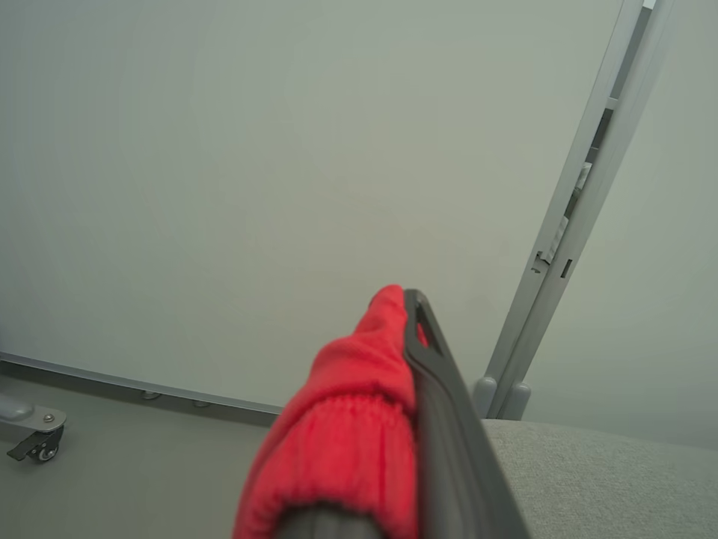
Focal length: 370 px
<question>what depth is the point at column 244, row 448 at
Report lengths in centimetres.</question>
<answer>approximately 72.7 cm</answer>
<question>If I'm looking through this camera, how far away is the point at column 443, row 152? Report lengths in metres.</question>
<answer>approximately 0.554 m</answer>
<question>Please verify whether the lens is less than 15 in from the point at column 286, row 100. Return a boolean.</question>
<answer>false</answer>
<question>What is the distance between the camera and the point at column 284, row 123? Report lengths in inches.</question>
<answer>approximately 21.7 in</answer>
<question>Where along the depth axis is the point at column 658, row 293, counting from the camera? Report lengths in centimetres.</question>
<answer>approximately 59.7 cm</answer>
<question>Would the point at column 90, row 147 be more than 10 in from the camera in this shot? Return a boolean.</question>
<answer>true</answer>
